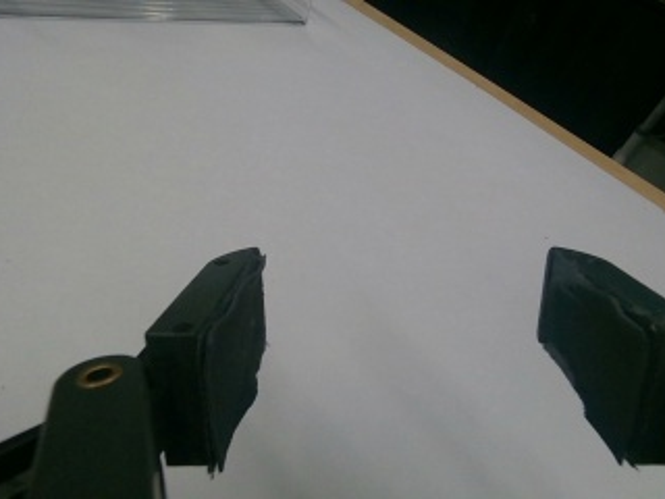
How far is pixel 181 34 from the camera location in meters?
0.335

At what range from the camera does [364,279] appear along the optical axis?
207mm

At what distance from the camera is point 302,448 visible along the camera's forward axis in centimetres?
14.6

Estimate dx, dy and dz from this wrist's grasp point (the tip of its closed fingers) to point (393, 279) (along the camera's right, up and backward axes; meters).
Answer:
(0.013, -0.008, -0.100)

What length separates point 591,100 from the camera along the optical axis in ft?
5.105

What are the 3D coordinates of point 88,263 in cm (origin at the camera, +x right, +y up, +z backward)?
(-9.2, -0.5, -17.6)

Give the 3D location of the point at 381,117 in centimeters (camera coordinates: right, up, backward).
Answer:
(3.6, 9.7, -32.9)

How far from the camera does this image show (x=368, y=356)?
17.8 centimetres

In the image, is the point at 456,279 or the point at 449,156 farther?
the point at 449,156

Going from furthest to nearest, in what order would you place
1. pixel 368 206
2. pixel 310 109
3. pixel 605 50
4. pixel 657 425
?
pixel 605 50
pixel 310 109
pixel 368 206
pixel 657 425

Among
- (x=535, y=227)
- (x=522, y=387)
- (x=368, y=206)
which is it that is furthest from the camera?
(x=535, y=227)

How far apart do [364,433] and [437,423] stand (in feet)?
0.096

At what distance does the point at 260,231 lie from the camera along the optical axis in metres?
0.211

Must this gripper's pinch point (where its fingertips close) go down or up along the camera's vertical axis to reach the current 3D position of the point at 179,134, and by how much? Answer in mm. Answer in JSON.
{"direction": "up", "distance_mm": 68}

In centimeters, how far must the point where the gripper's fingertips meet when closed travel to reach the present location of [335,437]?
7.1

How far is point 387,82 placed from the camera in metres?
0.378

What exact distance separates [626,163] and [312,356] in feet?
5.578

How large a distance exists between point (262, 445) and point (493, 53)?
1575 mm

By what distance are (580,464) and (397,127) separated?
9.34 inches

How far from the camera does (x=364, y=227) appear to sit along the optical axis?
0.767 ft

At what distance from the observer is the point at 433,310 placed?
0.204 m

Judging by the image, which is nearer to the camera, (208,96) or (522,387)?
(522,387)

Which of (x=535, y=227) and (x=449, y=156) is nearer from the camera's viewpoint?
(x=535, y=227)

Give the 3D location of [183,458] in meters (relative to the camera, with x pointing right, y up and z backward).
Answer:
(-0.023, -0.033, -0.072)

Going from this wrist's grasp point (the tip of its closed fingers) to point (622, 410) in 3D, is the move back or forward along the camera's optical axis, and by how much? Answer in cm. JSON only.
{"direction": "back", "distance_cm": 4.1}

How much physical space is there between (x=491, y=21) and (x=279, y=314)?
1524 millimetres

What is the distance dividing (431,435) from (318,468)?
4.3cm
